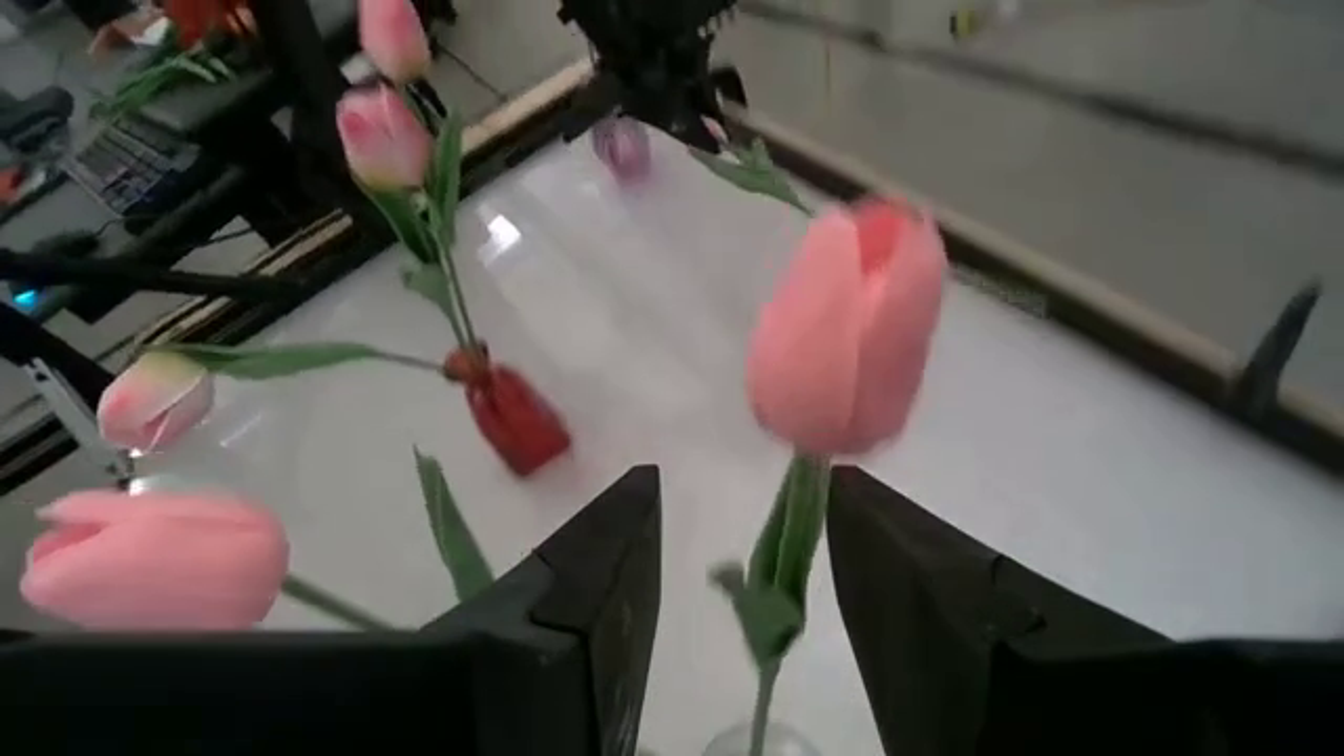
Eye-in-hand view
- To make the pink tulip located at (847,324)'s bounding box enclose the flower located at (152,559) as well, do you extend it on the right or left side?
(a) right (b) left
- b
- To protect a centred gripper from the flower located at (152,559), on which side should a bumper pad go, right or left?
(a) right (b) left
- b
